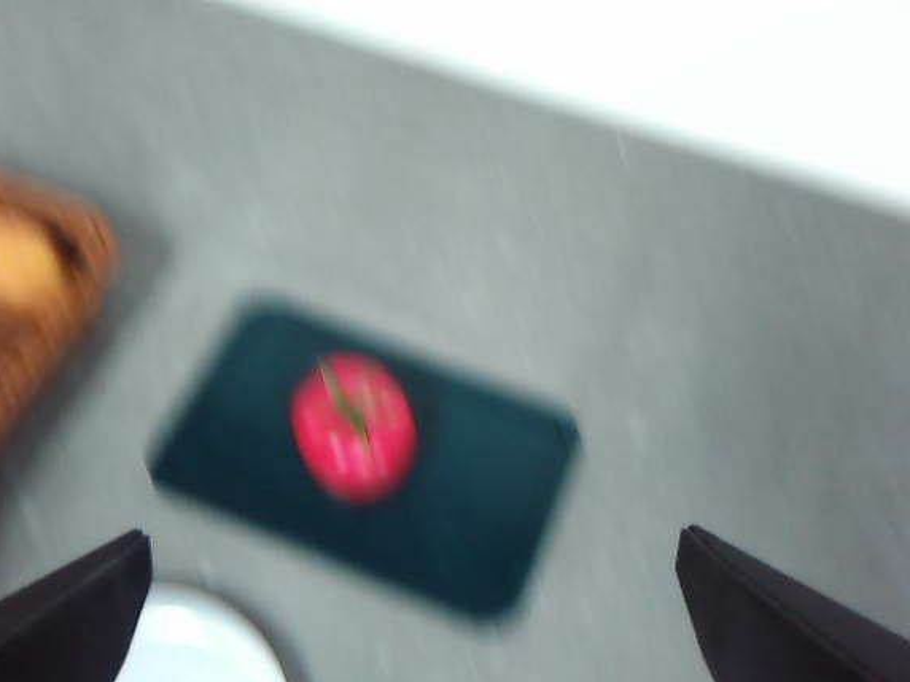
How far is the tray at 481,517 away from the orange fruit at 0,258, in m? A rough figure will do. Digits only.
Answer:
0.35
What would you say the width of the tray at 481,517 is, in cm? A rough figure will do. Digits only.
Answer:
15
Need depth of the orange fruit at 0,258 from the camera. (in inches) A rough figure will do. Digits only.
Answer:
18
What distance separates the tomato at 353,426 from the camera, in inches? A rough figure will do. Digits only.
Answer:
17
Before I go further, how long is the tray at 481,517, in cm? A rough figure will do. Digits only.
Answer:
26
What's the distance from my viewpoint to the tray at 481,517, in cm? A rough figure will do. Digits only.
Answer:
48
